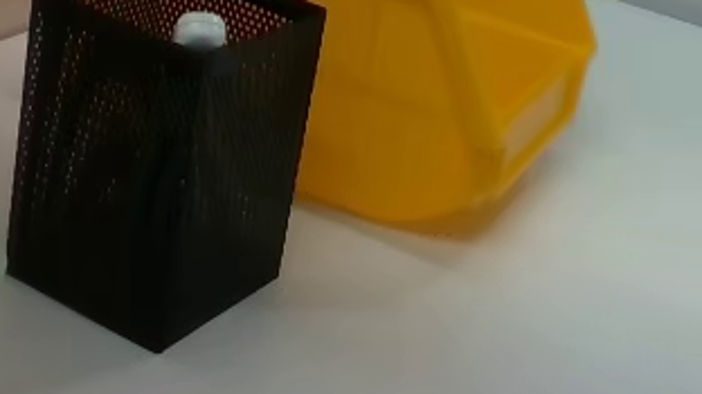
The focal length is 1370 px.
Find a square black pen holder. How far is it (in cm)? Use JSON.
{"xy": [158, 142], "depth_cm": 43.4}
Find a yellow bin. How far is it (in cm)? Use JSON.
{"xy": [376, 7], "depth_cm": 52.7}
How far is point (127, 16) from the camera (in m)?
0.492
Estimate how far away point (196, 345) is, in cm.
46.5
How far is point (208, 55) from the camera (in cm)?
41.8
